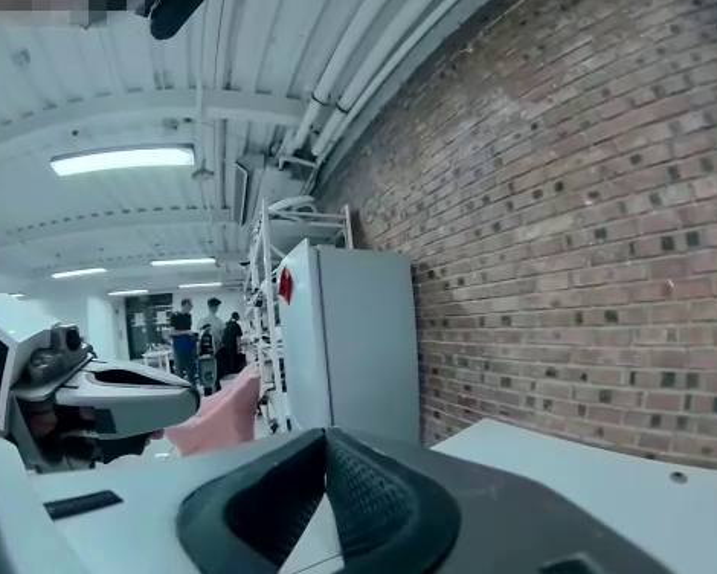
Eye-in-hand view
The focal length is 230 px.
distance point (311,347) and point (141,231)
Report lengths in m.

3.9

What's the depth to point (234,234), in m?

3.5

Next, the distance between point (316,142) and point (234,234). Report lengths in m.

2.6

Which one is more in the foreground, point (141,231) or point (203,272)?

point (141,231)

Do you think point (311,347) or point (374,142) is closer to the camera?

point (311,347)

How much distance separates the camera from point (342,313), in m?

0.9

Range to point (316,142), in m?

1.6

